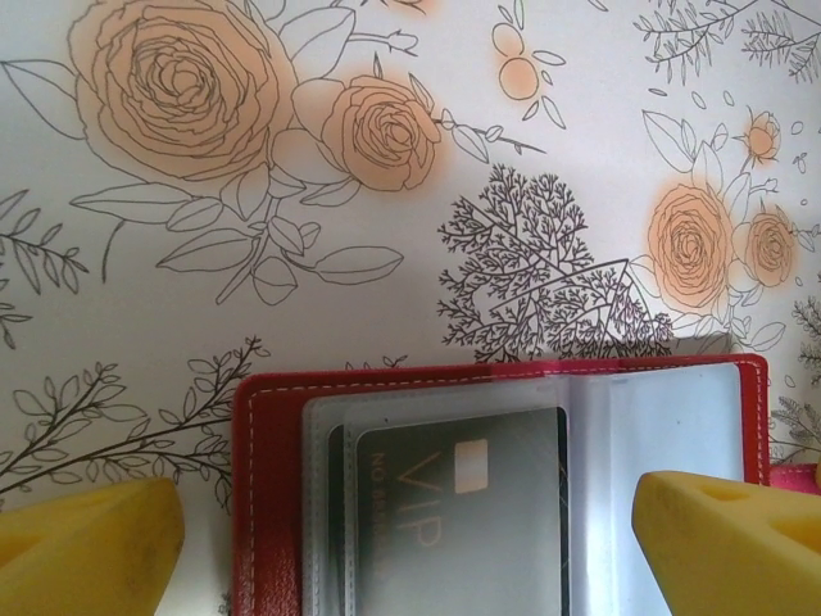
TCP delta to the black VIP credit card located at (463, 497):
right: 9 millimetres / down: 11 millimetres / forward: 9 millimetres
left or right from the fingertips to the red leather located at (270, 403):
left
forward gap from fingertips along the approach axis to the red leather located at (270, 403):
12 millimetres
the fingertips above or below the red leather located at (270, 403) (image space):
below
